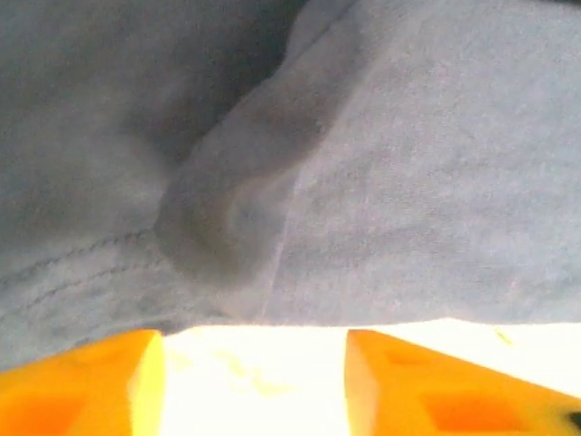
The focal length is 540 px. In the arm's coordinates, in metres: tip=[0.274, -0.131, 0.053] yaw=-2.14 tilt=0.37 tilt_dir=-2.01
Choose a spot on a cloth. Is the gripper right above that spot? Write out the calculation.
Cloth: at (169, 76)
Spot straight below the gripper: (190, 245)
Offset right in the picture ≈ -0.003 m
Offset up in the picture ≈ 0.041 m
Picture right, in the arm's axes = (cos(yaw), sin(yaw)) = (cos(-2.14), sin(-2.14)) = (-0.539, -0.842)
Picture up, in the arm's axes = (-sin(yaw), cos(yaw)) = (0.842, -0.539)
Move = offset right * picture right + offset up * picture up = -0.003 * (-0.539, -0.842) + 0.041 * (0.842, -0.539) = (0.036, -0.020) m
Goal = tip + move = (0.274, -0.131) + (0.036, -0.020) = (0.310, -0.151) m
Distance to move = sqrt(0.036^2 + (-0.020)^2) = 0.041 m
Lined up (within 0.02 m)? 0.041 >= 0.02, so no
